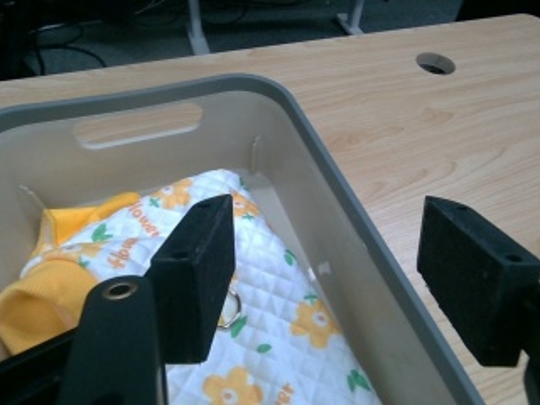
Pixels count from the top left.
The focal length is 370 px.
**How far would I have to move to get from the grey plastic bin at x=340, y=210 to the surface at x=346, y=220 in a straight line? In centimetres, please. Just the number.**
0.8

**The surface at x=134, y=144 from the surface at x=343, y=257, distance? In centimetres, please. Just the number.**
16.3

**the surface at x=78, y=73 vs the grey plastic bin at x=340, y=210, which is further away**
surface at x=78, y=73

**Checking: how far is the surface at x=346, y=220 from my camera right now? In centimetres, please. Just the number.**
19.8

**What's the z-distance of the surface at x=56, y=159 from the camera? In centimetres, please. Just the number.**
24.7

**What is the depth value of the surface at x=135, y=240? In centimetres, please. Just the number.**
21.2

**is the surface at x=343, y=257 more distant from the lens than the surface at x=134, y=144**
No.

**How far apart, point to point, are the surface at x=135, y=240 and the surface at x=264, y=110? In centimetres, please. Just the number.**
12.4

